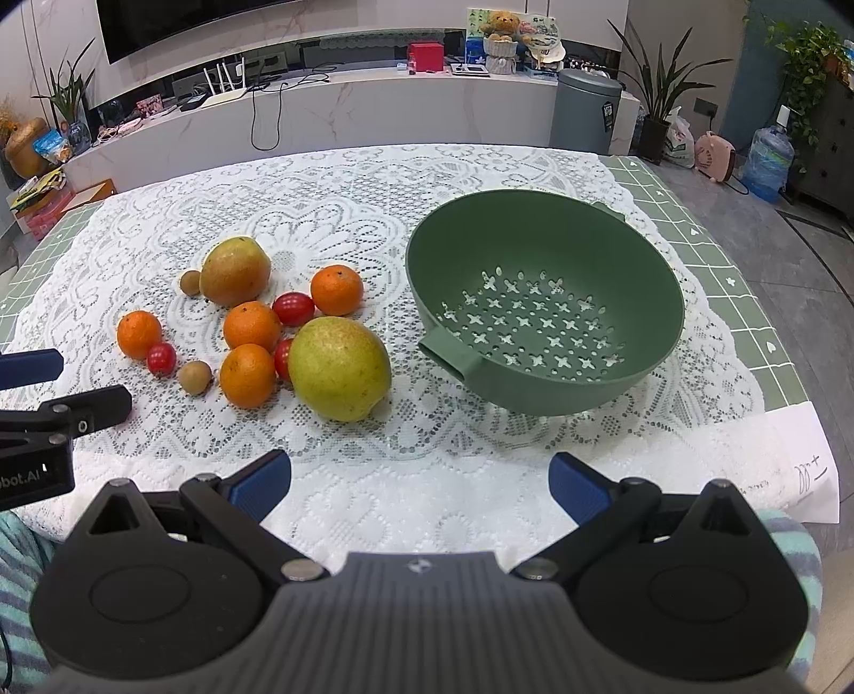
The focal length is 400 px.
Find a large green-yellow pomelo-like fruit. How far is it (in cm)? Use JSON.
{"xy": [339, 367], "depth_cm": 23.5}
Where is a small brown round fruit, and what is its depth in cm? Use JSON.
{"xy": [194, 377], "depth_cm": 27.6}
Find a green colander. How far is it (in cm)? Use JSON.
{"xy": [550, 307], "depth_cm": 34.0}
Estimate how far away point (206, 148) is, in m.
1.399
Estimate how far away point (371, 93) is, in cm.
131.9
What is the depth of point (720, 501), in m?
0.068
